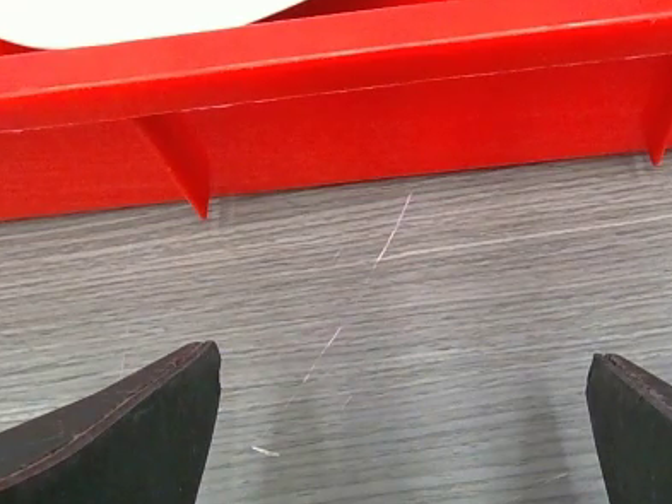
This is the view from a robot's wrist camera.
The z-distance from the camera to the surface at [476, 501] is 17.5 centimetres.
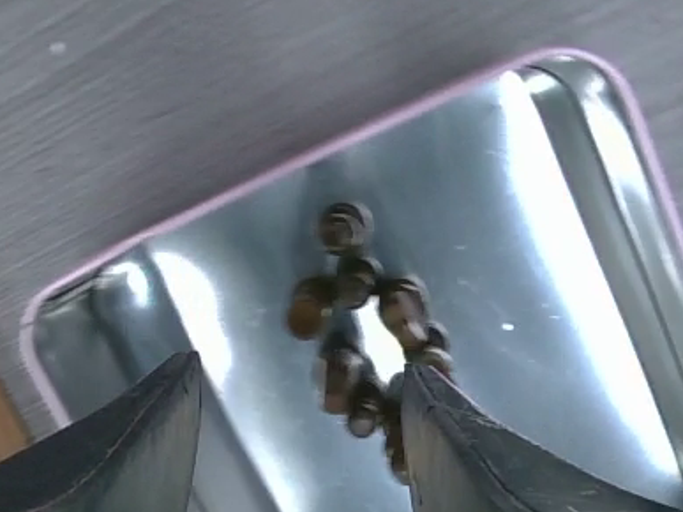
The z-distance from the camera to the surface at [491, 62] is 23.0 centimetres.
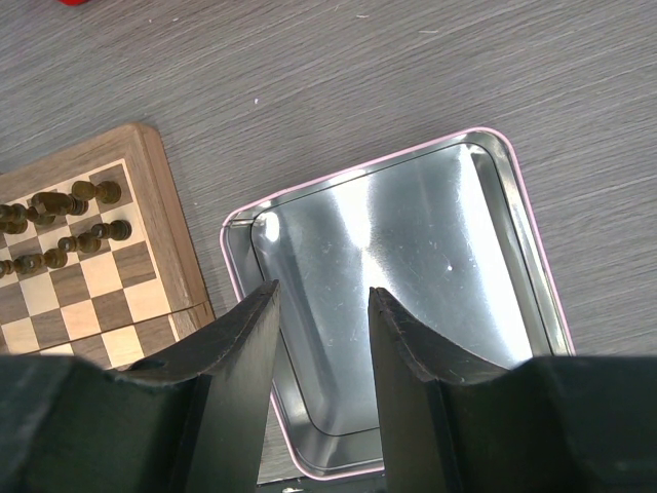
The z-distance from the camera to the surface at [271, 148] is 30.0 centimetres.
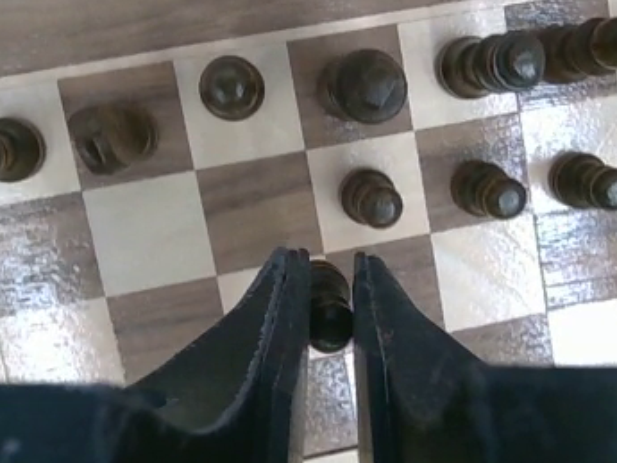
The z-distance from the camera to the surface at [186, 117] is 18.8 centimetres.
